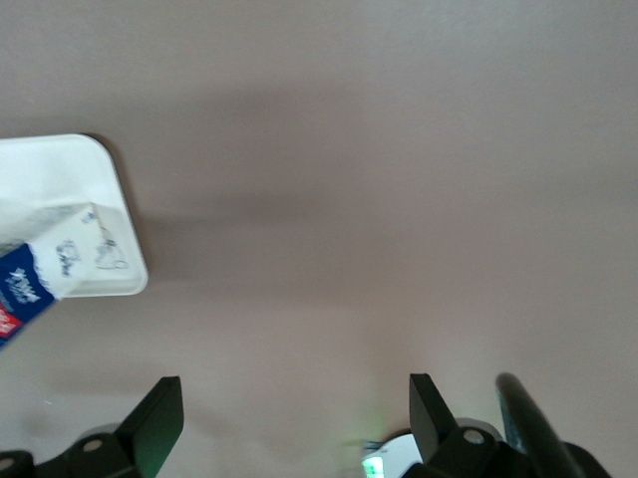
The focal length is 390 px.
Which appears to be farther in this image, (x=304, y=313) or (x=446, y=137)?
(x=304, y=313)

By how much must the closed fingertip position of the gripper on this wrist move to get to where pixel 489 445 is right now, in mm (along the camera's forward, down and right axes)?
(-63, -6, 55)

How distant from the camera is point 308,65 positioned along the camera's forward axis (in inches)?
15.72

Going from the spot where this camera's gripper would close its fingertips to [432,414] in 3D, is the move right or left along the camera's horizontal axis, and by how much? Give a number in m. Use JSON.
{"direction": "right", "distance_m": 0.045}

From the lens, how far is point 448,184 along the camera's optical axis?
0.446 m

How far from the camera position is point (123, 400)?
2.117 ft

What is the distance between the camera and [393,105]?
41.1 cm

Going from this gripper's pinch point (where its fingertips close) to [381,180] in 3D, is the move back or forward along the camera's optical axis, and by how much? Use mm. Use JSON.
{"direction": "forward", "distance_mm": 286}

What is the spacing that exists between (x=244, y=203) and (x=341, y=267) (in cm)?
14.8

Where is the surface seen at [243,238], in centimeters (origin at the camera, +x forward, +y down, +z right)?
(49.4, -0.3, -9.9)

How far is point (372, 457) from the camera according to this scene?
654mm

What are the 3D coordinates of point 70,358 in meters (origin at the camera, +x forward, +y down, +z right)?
(0.609, 0.189, -0.401)

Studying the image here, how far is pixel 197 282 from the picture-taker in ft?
1.734

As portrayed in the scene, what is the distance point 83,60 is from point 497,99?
1.455 feet

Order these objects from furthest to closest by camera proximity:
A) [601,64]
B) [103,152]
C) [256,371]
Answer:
[256,371] > [103,152] > [601,64]

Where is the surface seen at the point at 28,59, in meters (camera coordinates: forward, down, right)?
(0.413, -0.196, -0.317)

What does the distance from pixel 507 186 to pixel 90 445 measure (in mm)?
455

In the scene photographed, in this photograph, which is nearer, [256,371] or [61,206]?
[61,206]

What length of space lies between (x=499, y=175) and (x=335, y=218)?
0.196m

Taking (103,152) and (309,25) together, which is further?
(103,152)

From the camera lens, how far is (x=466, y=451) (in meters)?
0.098

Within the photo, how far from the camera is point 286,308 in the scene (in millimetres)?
538

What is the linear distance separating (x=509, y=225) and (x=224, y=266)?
1.193ft

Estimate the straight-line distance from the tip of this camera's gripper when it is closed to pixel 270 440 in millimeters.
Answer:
588

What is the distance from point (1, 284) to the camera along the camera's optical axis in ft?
1.173

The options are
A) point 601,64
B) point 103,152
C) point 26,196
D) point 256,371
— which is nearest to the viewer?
point 601,64

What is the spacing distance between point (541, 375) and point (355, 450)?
0.330 m
